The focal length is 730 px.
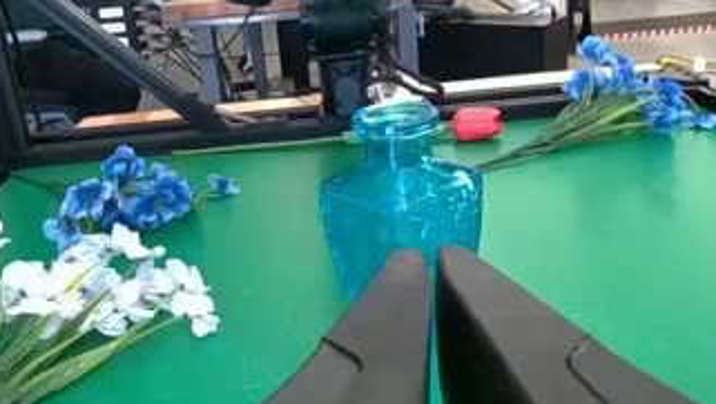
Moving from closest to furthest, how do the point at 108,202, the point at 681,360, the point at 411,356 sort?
1. the point at 411,356
2. the point at 681,360
3. the point at 108,202

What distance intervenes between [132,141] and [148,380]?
44.2 cm

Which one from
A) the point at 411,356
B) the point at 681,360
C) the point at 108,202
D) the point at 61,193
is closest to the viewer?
the point at 411,356

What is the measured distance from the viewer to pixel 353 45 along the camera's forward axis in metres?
0.73

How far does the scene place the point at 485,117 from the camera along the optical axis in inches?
28.15

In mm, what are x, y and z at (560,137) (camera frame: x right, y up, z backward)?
(192, 62, -680)

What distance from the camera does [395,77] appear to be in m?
0.80

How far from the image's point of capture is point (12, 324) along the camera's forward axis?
445mm

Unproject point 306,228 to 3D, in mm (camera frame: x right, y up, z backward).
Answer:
(-39, -20, -555)

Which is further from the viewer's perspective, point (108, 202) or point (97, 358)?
point (108, 202)

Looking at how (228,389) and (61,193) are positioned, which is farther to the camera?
(61,193)

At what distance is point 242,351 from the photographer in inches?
16.26

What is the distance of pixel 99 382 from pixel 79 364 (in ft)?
0.06

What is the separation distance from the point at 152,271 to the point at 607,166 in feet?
1.29

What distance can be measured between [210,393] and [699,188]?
405mm

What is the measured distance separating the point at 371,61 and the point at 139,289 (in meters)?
0.40

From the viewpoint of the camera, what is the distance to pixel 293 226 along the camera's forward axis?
1.842 ft

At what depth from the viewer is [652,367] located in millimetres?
369

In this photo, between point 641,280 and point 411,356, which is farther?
point 641,280

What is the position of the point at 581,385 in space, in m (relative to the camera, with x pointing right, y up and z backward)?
(0.020, -0.016, -0.066)

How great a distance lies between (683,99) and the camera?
69.4 cm

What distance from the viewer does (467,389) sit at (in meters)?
0.09

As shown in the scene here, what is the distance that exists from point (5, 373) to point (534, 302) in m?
0.38
